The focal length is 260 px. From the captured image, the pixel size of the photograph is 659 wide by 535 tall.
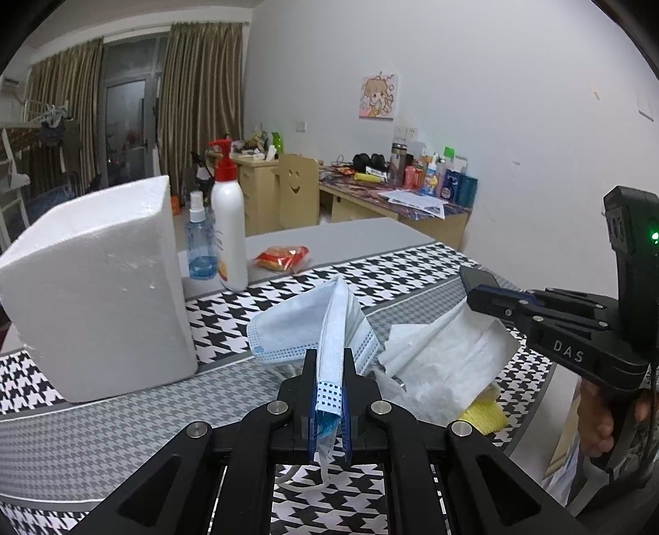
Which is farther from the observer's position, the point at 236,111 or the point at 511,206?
the point at 236,111

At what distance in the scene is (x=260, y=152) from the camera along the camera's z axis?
189.1 centimetres

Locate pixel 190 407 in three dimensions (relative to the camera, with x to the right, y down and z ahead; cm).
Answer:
(-12.3, 12.1, 18.3)

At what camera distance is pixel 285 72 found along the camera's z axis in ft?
6.810

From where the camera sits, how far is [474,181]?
3.376ft

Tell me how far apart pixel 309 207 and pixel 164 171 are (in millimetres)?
2874

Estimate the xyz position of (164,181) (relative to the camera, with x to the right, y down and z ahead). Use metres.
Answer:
(-0.177, -0.097, 0.231)

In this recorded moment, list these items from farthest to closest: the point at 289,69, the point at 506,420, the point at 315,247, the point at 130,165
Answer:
1. the point at 130,165
2. the point at 289,69
3. the point at 315,247
4. the point at 506,420

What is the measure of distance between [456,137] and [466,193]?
300 mm

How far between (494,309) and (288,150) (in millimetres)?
2525

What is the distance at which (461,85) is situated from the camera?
93.2 cm

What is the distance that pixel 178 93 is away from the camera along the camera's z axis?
2452 mm

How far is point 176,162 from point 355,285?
3538 millimetres

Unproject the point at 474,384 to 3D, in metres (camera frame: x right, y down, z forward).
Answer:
(0.108, 0.085, 0.159)

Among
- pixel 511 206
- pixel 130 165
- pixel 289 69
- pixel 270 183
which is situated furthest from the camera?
pixel 130 165

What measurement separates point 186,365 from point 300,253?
0.246 m

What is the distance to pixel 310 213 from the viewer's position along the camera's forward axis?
3.841 ft

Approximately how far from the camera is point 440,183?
1.115m

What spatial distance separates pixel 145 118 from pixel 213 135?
106.4cm

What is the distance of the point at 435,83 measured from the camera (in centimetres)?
103.7

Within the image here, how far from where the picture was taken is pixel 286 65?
204.3 centimetres

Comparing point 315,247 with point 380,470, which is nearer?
point 380,470
